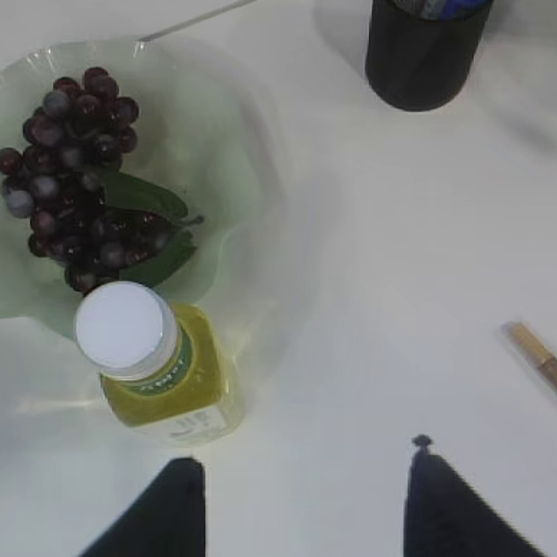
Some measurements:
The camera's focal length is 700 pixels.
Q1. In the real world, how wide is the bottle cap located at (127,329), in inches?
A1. About 1.7 inches

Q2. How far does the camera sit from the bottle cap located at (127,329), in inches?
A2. About 11.6 inches

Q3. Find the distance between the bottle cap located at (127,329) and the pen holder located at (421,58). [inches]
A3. About 12.2 inches

